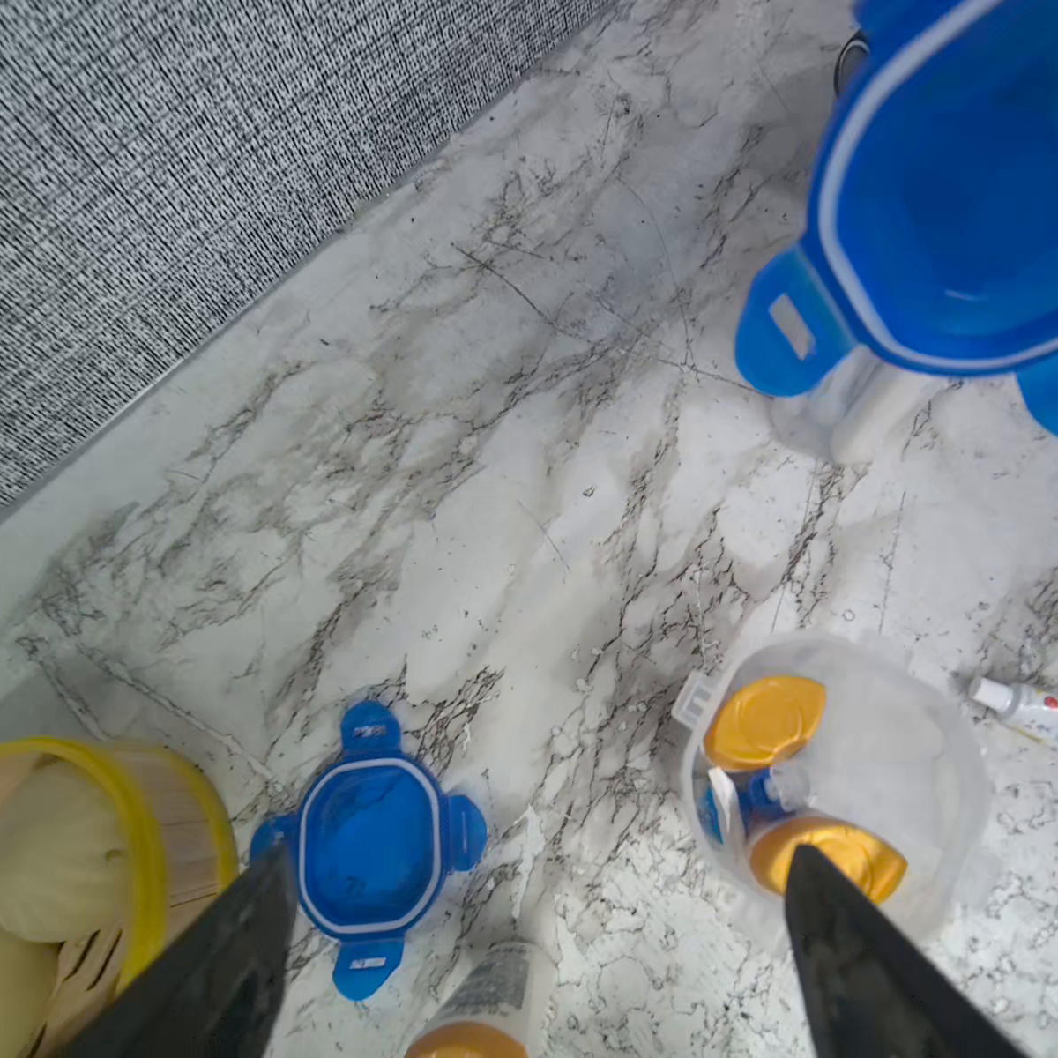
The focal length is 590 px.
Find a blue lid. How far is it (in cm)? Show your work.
Location: (376, 835)
Edge pixels: (302, 802), (432, 902)
Apparent size = √((432 - 302)² + (902 - 802)²) = 164 px
Actual size ≈ 8.2 cm
Depth = focal length × actual size / apparent size = 590 × 8.2 / 164 = 29.5 cm
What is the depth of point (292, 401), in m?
0.388
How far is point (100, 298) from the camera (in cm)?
40.2
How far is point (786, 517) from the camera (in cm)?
32.7
